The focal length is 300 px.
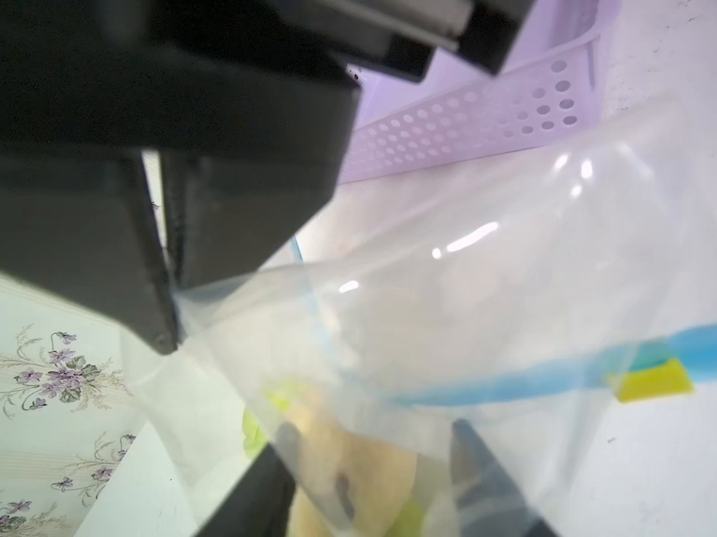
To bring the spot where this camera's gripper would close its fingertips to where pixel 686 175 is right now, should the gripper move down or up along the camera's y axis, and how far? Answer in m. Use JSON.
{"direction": "up", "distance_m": 0.102}

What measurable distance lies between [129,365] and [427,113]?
21.87 inches

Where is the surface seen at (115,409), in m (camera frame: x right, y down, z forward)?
(-0.386, 0.211, 0.509)

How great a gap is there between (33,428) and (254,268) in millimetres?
609

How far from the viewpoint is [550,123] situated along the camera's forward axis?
21.8 cm

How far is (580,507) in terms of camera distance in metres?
0.145

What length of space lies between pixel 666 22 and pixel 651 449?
0.928 ft

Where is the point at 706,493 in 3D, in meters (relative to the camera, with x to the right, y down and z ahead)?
(0.150, 0.091, 0.122)

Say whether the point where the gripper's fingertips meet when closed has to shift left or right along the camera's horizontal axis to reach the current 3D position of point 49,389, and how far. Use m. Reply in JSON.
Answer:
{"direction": "left", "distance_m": 0.443}

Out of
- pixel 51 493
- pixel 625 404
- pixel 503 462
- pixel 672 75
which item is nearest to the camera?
pixel 625 404

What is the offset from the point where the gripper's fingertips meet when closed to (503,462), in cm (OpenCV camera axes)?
(7.9, 5.7, 7.7)

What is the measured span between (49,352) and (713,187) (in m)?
0.710

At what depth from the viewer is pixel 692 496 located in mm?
124

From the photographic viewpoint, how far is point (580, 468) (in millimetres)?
151

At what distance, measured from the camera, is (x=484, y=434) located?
0.605 feet

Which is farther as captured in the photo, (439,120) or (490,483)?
(439,120)

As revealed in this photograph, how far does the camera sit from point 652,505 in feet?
0.428

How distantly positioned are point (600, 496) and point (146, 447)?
1.865 ft

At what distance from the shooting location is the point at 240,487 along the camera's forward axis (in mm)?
71

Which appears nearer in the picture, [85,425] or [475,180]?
[475,180]

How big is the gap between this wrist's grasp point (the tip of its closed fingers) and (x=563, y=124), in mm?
242

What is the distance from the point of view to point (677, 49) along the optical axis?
19.9 cm

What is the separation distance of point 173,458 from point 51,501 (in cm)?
26.5

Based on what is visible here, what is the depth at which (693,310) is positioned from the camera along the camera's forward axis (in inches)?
5.67

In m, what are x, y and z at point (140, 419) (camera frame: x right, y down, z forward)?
(-0.364, 0.237, 0.533)

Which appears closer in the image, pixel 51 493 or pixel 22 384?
pixel 22 384

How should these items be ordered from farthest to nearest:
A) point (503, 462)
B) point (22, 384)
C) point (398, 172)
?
point (22, 384)
point (398, 172)
point (503, 462)
